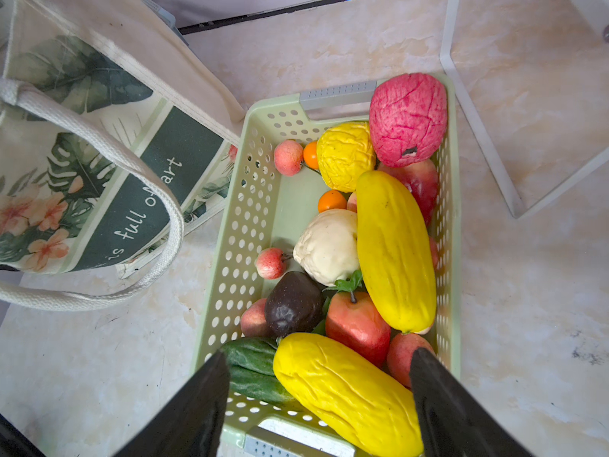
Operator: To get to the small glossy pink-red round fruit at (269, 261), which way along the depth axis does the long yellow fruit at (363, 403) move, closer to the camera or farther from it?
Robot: farther
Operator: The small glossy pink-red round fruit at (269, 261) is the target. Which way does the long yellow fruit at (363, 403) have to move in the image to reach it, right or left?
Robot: left
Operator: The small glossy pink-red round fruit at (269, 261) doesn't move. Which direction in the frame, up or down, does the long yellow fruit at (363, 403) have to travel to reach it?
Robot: up
